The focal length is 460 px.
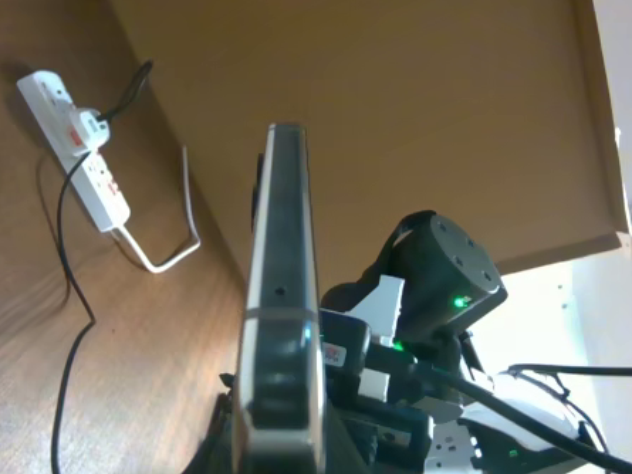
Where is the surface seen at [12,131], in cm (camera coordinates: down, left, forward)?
(-11.8, 33.9, 49.3)

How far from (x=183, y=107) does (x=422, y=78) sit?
0.47 meters

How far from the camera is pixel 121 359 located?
0.54 m

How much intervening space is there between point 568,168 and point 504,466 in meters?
0.63

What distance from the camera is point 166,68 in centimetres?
90.8

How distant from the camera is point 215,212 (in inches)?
39.75

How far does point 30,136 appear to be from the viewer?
518mm

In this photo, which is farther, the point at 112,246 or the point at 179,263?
the point at 179,263

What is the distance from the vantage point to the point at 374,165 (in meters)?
0.94

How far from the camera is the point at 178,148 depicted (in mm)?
947

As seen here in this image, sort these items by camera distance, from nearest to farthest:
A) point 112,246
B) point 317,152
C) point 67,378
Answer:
point 67,378 → point 112,246 → point 317,152

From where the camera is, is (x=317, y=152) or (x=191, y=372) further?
(x=317, y=152)

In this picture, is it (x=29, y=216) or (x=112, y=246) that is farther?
(x=112, y=246)

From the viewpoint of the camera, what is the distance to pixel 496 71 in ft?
2.80

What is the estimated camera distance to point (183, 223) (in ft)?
2.81

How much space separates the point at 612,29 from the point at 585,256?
5.641 feet

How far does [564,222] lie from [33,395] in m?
0.94

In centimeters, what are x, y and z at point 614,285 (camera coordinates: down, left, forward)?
(26.7, -161.4, 258.1)

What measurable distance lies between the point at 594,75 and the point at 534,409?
69.0cm

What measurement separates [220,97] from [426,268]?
764 millimetres

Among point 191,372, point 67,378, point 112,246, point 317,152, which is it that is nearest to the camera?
point 67,378

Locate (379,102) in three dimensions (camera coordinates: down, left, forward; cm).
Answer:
(-25.6, -12.0, 89.5)

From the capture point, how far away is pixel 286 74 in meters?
0.90
